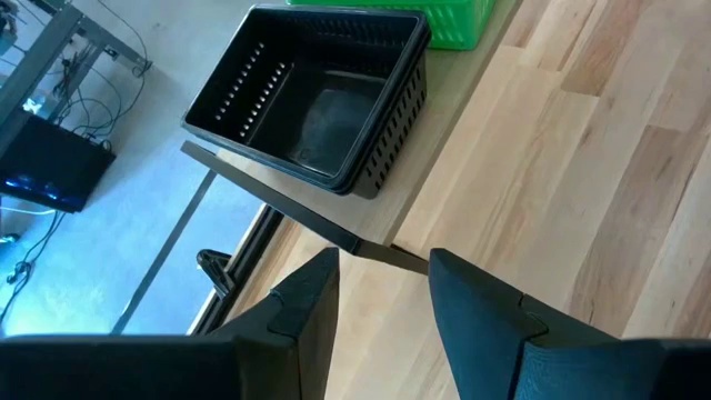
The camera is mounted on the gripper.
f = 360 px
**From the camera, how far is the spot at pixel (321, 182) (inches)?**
7.7 in

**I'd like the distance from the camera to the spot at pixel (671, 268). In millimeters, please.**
282 mm

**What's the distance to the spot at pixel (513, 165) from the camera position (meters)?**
0.364 m

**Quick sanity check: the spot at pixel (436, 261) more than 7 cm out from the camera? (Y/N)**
Y

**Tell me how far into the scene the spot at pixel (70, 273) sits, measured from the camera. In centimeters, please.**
223.6 cm

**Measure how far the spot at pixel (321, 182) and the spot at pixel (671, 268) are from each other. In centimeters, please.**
28.9 cm

